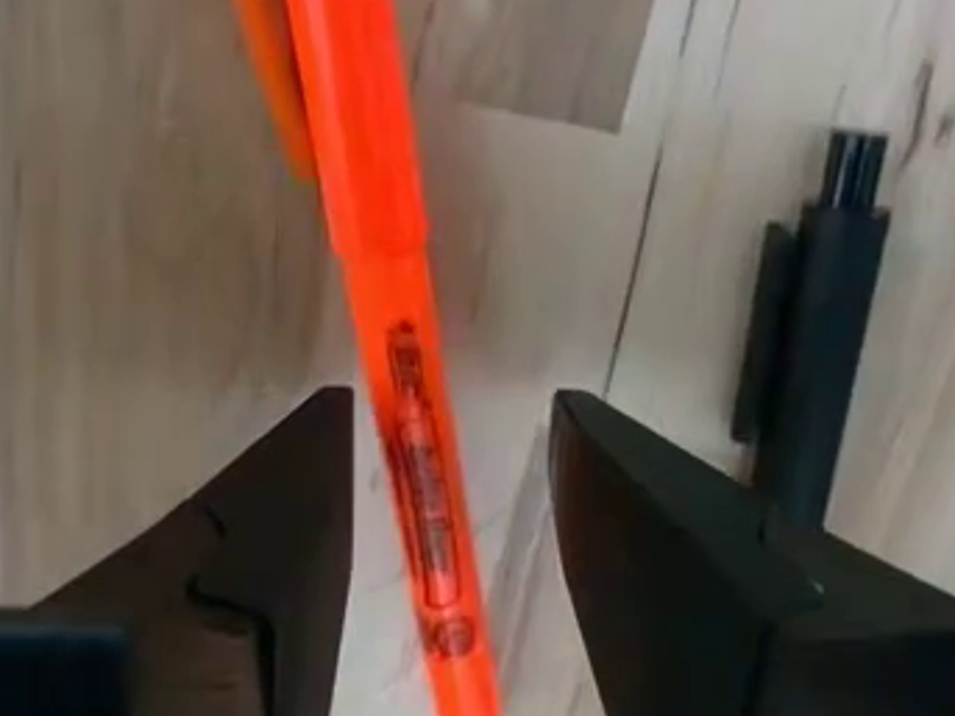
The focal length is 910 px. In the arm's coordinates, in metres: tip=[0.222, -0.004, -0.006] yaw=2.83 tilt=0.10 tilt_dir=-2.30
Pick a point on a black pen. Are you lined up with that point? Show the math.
Black pen: at (819, 327)
Where the gripper would land: (467, 435)
Offset right in the image ≈ 0.044 m
Offset up in the image ≈ 0.012 m
Image right, in the arm's axes = (cos(yaw), sin(yaw)) = (cos(2.83), sin(2.83)) = (-0.952, 0.307)
Image up, in the arm's axes = (-sin(yaw), cos(yaw)) = (-0.307, -0.952)
Move = offset right * image right + offset up * image up = 0.044 * (-0.952, 0.307) + 0.012 * (-0.307, -0.952) = (-0.046, 0.002) m
New position = tip + move = (0.222, -0.004) + (-0.046, 0.002) = (0.176, -0.002) m
Distance to move = sqrt((-0.046)^2 + 0.002^2) = 0.046 m
Lined up (within 0.02 m)? 0.046 >= 0.02, so no
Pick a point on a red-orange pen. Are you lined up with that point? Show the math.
Red-orange pen: at (377, 271)
Where the gripper would land: (467, 435)
Offset right in the image ≈ -0.011 m
Offset up in the image ≈ 0.022 m
Image right, in the arm's axes = (cos(yaw), sin(yaw)) = (cos(2.83), sin(2.83)) = (-0.952, 0.307)
Image up, in the arm's axes = (-sin(yaw), cos(yaw)) = (-0.307, -0.952)
Move = offset right * image right + offset up * image up = -0.011 * (-0.952, 0.307) + 0.022 * (-0.307, -0.952) = (0.004, -0.024) m
New position = tip + move = (0.222, -0.004) + (0.004, -0.024) = (0.226, -0.028) m
Distance to move = sqrt(0.004^2 + (-0.024)^2) = 0.024 m
Lined up (within 0.02 m)? 0.024 >= 0.02, so no
